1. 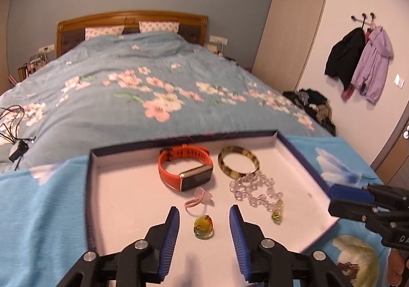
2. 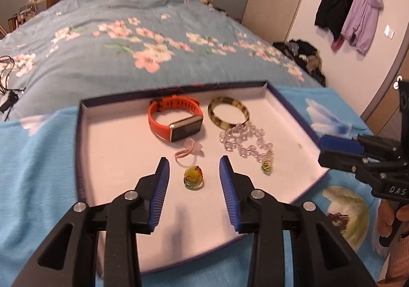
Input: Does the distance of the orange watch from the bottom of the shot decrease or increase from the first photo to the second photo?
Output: Increase.
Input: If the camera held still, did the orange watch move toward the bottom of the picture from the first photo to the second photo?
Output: No.
